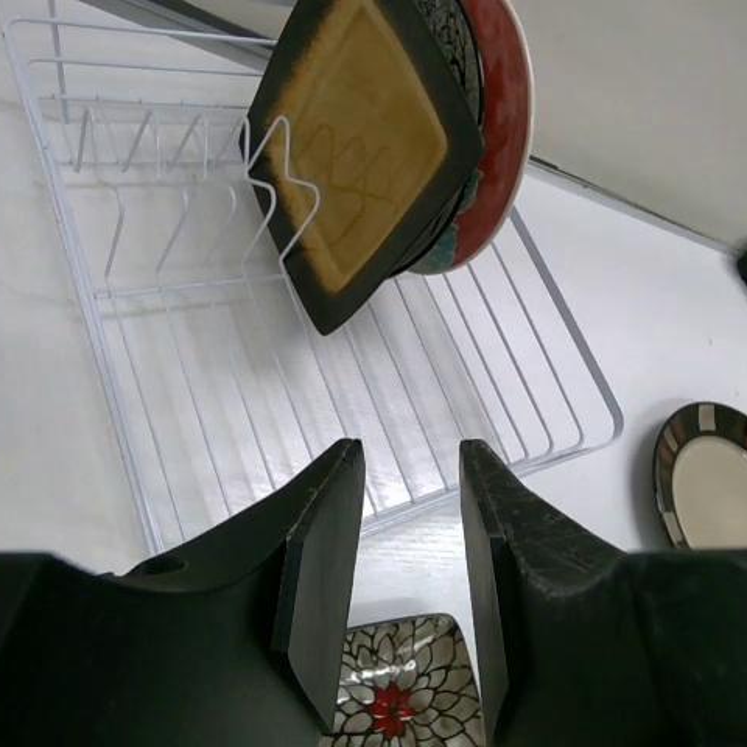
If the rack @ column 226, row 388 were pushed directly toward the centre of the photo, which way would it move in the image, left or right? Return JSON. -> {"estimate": "right"}
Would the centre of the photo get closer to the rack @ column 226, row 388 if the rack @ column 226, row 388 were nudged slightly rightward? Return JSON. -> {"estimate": "yes"}
